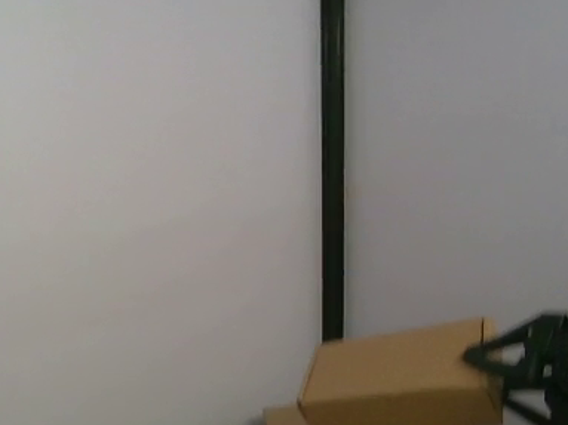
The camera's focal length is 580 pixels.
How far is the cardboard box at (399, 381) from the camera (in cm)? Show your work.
Real size ≈ 17.1 cm
Edge pixels: (303, 392), (482, 373)
Apparent size = √((482 - 303)² + (392 - 373)²) = 180 px
Depth = focal length · real size / apparent size = 580 · 17.1 / 180 = 55.1 cm
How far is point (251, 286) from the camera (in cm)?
97.9
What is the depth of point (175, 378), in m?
0.905
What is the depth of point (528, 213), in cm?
80.2
